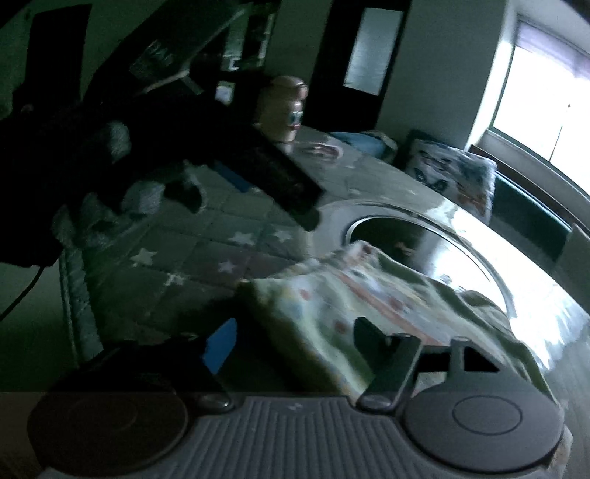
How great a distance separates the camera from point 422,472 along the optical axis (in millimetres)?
33

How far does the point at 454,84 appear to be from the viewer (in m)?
1.479

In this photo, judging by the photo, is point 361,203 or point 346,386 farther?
point 361,203

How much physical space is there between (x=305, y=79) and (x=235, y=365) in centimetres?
297.4

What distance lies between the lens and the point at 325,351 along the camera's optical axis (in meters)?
0.162

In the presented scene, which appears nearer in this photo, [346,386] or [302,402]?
[302,402]

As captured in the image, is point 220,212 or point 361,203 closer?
point 220,212

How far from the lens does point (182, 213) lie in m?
0.276

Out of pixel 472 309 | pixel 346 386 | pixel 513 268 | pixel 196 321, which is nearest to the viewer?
pixel 346 386

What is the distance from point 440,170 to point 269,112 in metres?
1.328

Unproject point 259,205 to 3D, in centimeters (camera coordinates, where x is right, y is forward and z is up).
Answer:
(-4.4, 32.5, 6.0)

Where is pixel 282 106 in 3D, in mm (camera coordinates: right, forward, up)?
(-28, 531, 322)

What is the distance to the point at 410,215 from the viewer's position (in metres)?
0.427

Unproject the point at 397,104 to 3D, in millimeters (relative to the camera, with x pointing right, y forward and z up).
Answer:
(825, 1861, 1219)

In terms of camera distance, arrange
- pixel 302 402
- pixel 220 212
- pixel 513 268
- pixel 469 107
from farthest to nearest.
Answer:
pixel 469 107, pixel 513 268, pixel 220 212, pixel 302 402

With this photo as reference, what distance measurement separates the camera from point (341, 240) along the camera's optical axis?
1.020 feet

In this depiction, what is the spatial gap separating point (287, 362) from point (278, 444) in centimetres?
12.5

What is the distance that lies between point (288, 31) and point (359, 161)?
113.54 inches

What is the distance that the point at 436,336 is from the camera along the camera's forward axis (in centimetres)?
18.7

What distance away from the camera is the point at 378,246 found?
1.055 feet

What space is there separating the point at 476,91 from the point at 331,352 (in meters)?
2.167

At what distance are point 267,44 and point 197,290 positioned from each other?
11.495 feet

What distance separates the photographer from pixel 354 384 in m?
0.149
